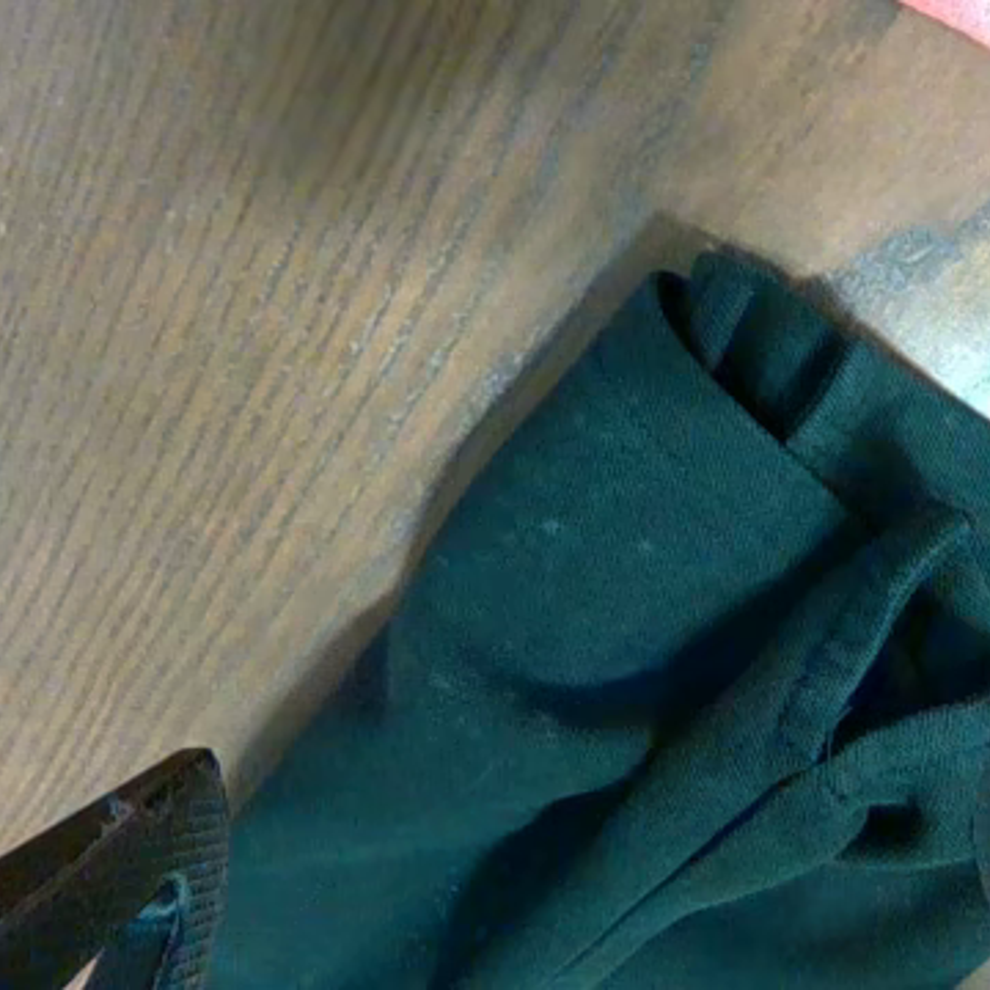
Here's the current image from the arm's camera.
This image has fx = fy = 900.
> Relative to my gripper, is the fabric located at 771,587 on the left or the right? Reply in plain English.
My answer: right.
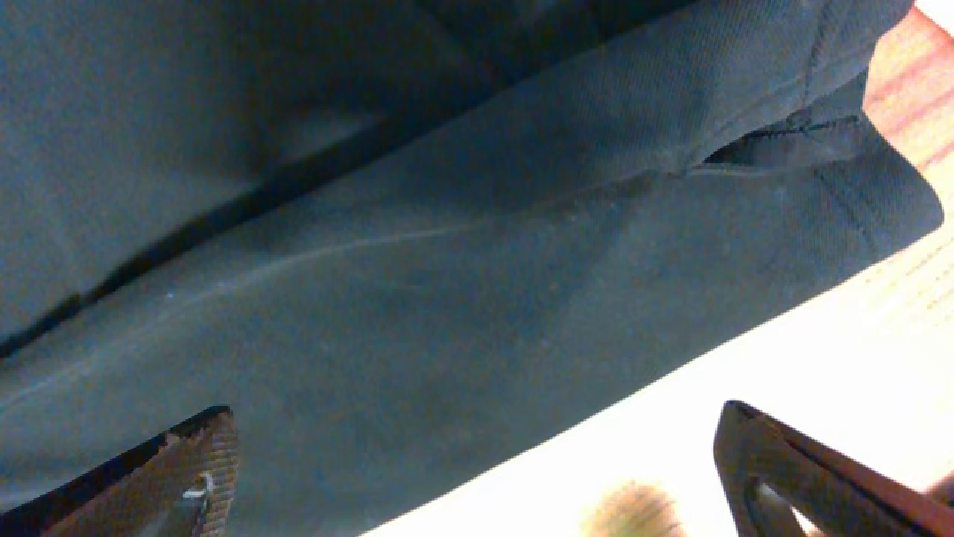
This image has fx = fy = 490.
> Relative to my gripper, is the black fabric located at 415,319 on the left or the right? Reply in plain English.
My answer: left.
